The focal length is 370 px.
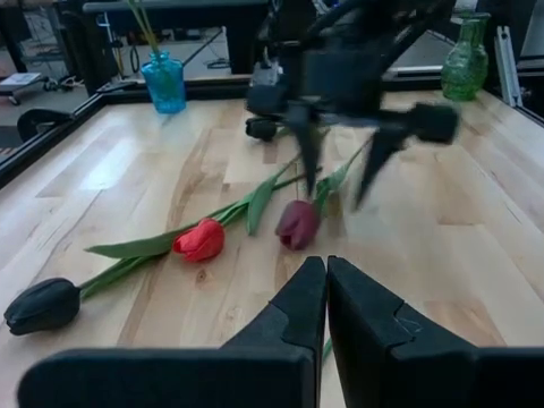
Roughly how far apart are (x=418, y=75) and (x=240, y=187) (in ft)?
1.624

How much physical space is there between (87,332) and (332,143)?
0.373 m

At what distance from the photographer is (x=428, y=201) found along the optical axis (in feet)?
1.242

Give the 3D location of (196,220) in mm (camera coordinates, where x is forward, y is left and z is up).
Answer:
(380, 76, -17)

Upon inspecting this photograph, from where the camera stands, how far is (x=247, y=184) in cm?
43.4

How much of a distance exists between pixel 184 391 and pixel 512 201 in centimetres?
42.2

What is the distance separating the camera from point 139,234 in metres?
0.366

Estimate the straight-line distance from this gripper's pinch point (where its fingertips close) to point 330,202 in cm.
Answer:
28.5

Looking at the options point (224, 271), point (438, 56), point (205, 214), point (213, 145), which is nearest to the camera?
point (224, 271)

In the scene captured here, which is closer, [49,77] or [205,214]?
[205,214]

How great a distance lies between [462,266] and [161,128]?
48.7 centimetres

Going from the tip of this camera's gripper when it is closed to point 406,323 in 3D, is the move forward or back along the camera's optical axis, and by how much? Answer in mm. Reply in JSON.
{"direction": "back", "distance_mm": 45}

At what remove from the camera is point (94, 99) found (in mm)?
704

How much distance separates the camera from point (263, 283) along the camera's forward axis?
29.7cm

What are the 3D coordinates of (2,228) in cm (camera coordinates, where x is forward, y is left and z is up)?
(39.0, 27.6, -2.5)

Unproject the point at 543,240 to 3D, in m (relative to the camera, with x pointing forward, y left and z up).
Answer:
(0.314, -0.244, -0.033)

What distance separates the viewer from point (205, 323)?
0.878 feet

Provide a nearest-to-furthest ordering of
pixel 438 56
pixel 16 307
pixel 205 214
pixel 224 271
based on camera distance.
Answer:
pixel 16 307
pixel 224 271
pixel 205 214
pixel 438 56

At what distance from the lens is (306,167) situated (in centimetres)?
34.0

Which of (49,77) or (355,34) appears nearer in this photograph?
(355,34)

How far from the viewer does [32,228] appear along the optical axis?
38.6 centimetres

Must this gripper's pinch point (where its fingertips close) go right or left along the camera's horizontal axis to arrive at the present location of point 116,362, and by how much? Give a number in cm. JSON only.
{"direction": "left", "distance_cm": 3.1}

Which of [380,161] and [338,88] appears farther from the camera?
[380,161]

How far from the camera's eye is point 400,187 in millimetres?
406

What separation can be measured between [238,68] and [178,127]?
1.614 feet

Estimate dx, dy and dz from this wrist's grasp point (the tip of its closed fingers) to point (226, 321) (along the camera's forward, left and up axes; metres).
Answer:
(0.159, 0.049, -0.065)

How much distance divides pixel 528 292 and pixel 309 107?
0.756ft
